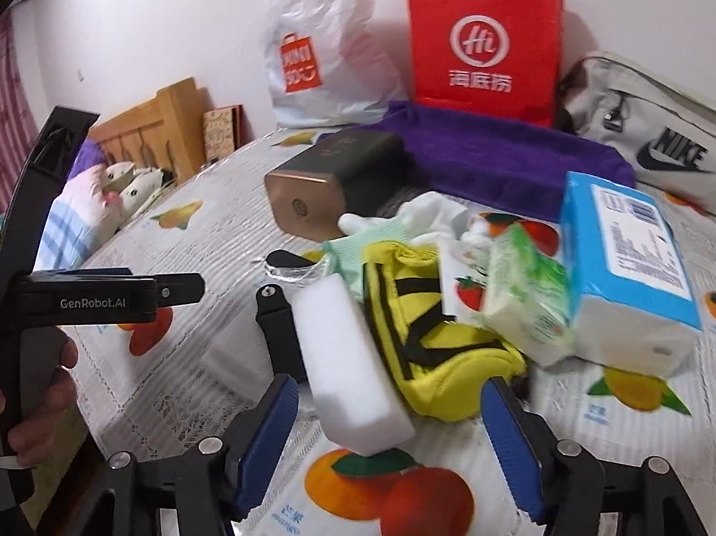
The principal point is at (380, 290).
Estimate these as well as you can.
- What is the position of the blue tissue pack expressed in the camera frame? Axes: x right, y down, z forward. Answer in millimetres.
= (132, 11, 142)
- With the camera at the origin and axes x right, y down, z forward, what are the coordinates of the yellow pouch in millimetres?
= (24, 33, 153)
